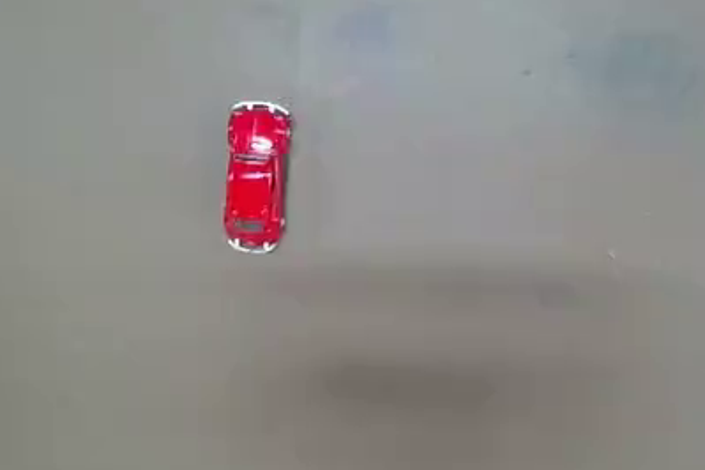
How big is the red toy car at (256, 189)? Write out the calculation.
Physical size: about 11.7 cm
Edges: (254, 252), (261, 102)
Size in pixels = sqrt((261 - 254)^2 + (252 - 102)^2) = 150 px
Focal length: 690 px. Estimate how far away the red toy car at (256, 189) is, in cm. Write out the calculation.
Distance from the camera = focal length * physical size / size in pixels = 690 * 11.7 / 150 = 53.8 cm
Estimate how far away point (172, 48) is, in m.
0.524
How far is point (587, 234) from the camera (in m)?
0.553
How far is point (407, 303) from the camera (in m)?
0.571
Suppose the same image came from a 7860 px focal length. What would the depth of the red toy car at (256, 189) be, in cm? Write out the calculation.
Distance from the camera = focal length * physical size / size in pixels = 7860 * 11.7 / 150 = 613.1 cm
